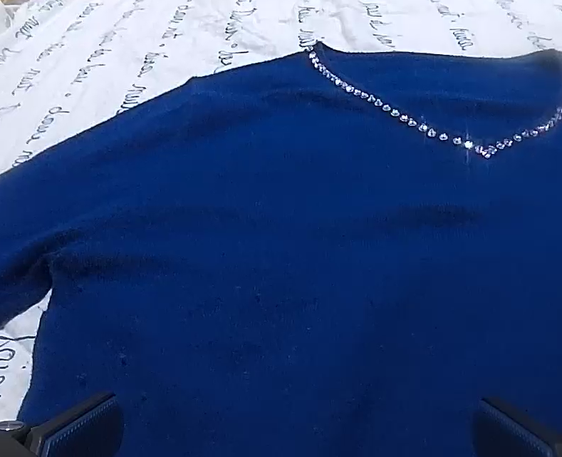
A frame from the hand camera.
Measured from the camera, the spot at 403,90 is 32.6 centimetres away.
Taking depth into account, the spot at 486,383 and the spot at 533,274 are 6.0 centimetres apart.
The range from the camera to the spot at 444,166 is 26.7 centimetres.
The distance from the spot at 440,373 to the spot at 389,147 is 14.1 centimetres.
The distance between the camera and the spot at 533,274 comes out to 20.8 centimetres.
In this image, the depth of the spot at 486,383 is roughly 17.6 centimetres.
